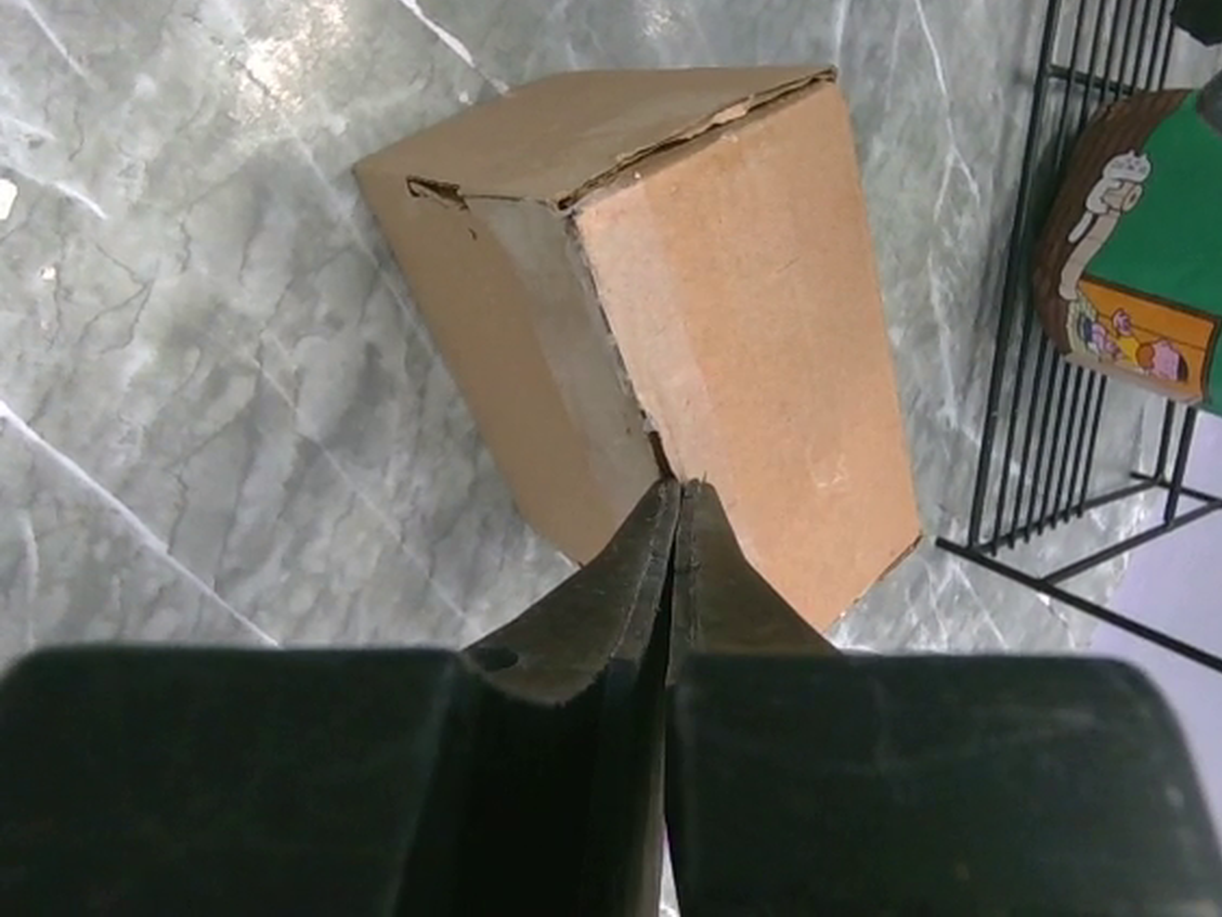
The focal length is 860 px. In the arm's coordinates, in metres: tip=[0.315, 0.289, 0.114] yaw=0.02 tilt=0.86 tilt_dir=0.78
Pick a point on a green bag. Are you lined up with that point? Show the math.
Green bag: pixel (1201, 289)
Going straight down, the gripper lands at: (573, 438)
Error right in the image: about 0.250 m
Error up in the image: about 0.000 m
Image right, in the arm's axes = (cos(yaw), sin(yaw)) = (cos(0.02), sin(0.02)) = (1.000, 0.020)
Image up, in the arm's axes = (-sin(yaw), cos(yaw)) = (-0.020, 1.000)
Move = error right * image right + error up * image up = 0.250 * (1.000, 0.020) + 0.000 * (-0.020, 1.000) = (0.250, 0.005) m
New position = tip + move = (0.315, 0.289) + (0.250, 0.005) = (0.565, 0.294) m
Length of the move = sqrt(0.250^2 + 0.005^2) = 0.250 m
Lined up (within 0.02 m)? 0.250 >= 0.02, so no
